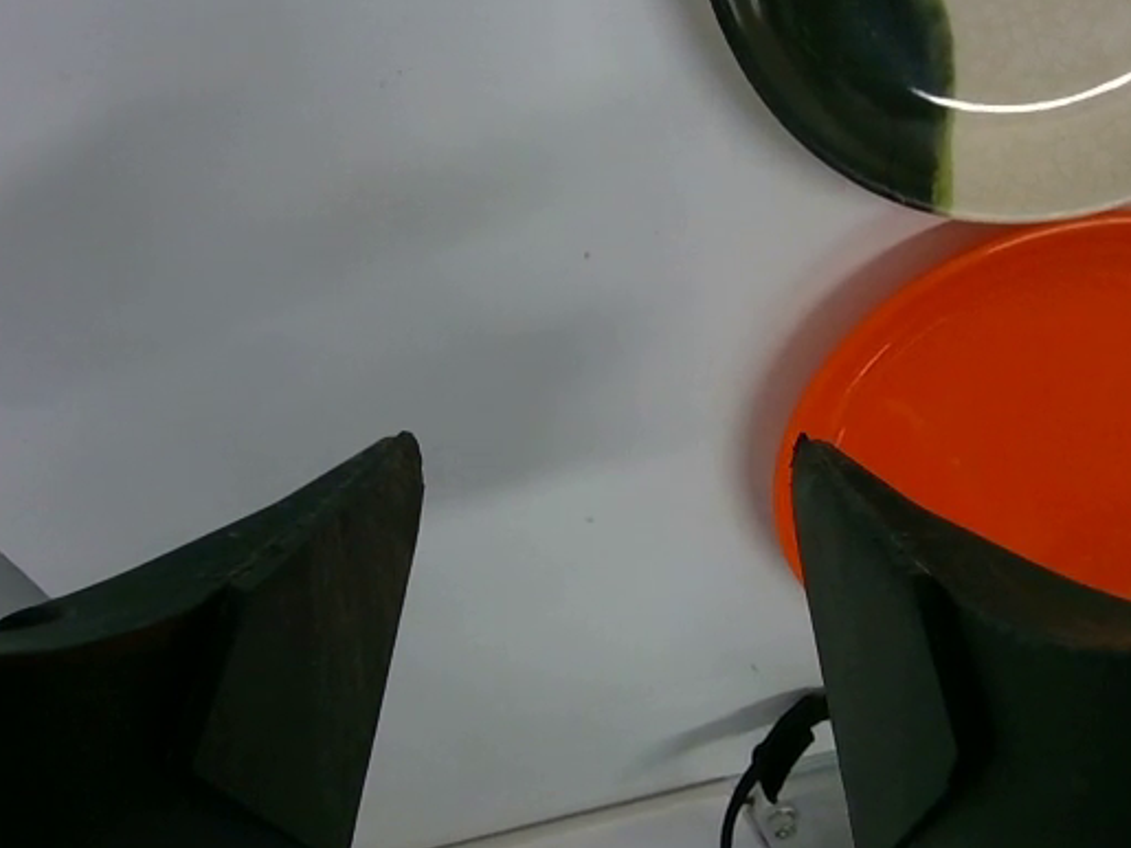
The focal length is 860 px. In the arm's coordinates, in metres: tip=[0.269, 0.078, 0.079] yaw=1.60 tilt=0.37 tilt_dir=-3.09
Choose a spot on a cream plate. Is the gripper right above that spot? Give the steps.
Cream plate: pixel (1002, 20)
Going straight down, the gripper lands at: (617, 281)
Error right in the image: about 0.084 m
Error up in the image: about 0.061 m
Image right, in the arm's axes = (cos(yaw), sin(yaw)) = (cos(1.60), sin(1.60)) = (-0.029, 1.000)
Image up, in the arm's axes = (-sin(yaw), cos(yaw)) = (-1.000, -0.029)
Move = error right * image right + error up * image up = 0.084 * (-0.029, 1.000) + 0.061 * (-1.000, -0.029) = (-0.063, 0.082) m
New position = tip + move = (0.269, 0.078) + (-0.063, 0.082) = (0.206, 0.160) m
Length of the move = sqrt((-0.063)^2 + 0.082^2) = 0.103 m
Lined up (within 0.02 m)? 0.103 >= 0.02, so no
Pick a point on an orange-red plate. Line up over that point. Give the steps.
Orange-red plate: pixel (1105, 389)
Going straight down, the gripper lands at: (617, 281)
Error right in the image: about 0.130 m
Error up in the image: about -0.034 m
Image right, in the arm's axes = (cos(yaw), sin(yaw)) = (cos(1.60), sin(1.60)) = (-0.029, 1.000)
Image up, in the arm's axes = (-sin(yaw), cos(yaw)) = (-1.000, -0.029)
Move = error right * image right + error up * image up = 0.130 * (-0.029, 1.000) + (-0.034) * (-1.000, -0.029) = (0.030, 0.131) m
New position = tip + move = (0.269, 0.078) + (0.030, 0.131) = (0.299, 0.209) m
Length of the move = sqrt(0.030^2 + 0.131^2) = 0.134 m
Lined up before the move (within 0.02 m)? 0.134 >= 0.02, so no
